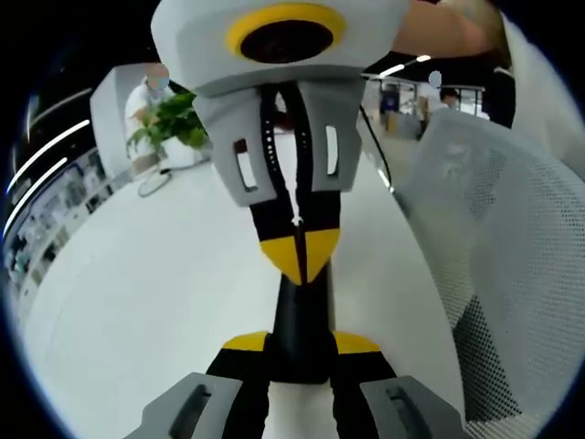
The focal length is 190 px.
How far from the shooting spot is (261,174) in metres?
0.09

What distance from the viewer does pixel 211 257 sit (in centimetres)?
20.0

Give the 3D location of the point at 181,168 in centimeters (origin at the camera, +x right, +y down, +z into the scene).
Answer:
(-45.1, -25.2, 58.4)

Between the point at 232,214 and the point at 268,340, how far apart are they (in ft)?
0.70

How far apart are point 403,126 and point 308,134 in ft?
14.49

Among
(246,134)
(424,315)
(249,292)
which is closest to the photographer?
(246,134)

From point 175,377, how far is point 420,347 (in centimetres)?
18.6

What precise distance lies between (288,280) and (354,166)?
98 mm

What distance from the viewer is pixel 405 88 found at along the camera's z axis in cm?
274.9

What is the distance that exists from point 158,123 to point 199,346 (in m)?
0.63

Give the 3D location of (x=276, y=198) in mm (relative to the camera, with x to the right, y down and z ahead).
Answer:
(-14, -20, 97)

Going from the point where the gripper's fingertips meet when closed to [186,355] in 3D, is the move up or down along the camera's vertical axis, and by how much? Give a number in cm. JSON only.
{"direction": "down", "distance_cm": 4.4}

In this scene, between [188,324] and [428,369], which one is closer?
[428,369]

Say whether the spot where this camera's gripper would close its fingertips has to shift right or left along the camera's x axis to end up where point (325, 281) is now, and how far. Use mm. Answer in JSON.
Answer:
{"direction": "right", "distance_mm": 21}

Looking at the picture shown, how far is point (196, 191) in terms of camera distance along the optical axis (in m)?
0.37

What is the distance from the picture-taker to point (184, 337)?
125 millimetres

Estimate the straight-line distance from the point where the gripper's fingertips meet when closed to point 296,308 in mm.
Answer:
8

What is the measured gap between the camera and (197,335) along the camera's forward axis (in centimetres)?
12.8

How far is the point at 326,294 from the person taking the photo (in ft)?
0.48

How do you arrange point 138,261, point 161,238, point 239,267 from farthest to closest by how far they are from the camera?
point 161,238
point 138,261
point 239,267

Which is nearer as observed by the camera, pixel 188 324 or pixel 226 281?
pixel 188 324

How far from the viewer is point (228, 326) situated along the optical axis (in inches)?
5.34

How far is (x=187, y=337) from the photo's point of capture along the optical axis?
12.6cm

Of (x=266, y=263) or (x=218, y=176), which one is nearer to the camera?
(x=266, y=263)

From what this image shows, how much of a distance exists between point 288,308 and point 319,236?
61 millimetres

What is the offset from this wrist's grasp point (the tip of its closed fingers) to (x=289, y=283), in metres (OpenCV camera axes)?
(-0.008, -0.014, 0.024)

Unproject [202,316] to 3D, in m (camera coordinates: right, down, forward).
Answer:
(-0.087, 0.069, 0.142)
